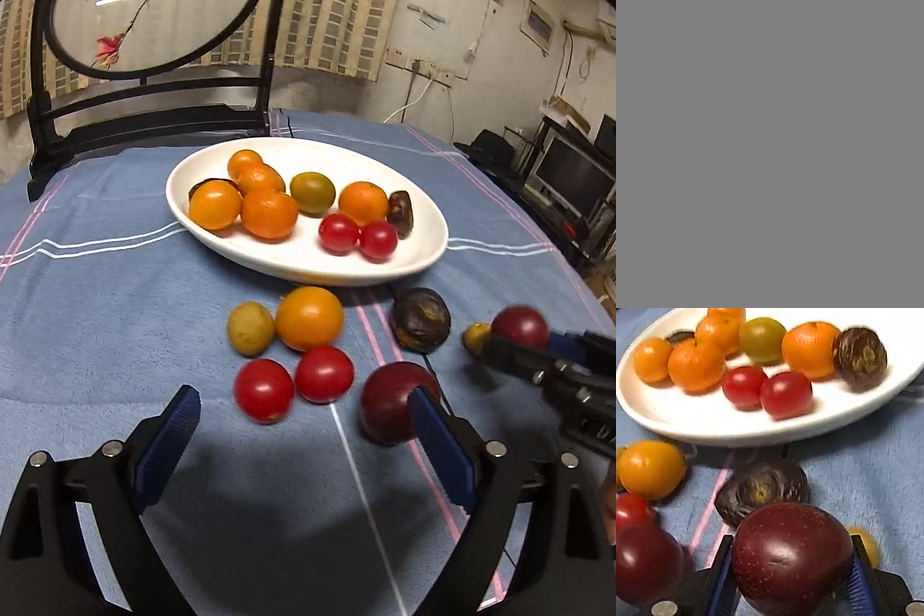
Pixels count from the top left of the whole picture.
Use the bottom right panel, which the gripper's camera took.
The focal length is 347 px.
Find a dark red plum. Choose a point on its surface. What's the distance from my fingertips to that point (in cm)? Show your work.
Where the fingertips would meet: pixel (795, 552), depth: about 12.9 cm
Dark red plum: pixel (791, 570), depth: about 9.3 cm
Forward = object depth - fingertip depth = 9.3 - 12.9 = -3.6 cm
Right of the fingertips: about -0.2 cm
Down from the fingertips: about -0.5 cm
Straight-line distance = sqrt(forward^2 + right^2 + down^2) = sqrt((-3.6)^2 + (-0.2)^2 + (-0.5)^2) = 3.6 cm
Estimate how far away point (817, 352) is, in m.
0.223
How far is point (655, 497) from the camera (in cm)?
19.1
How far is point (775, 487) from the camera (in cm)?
16.5
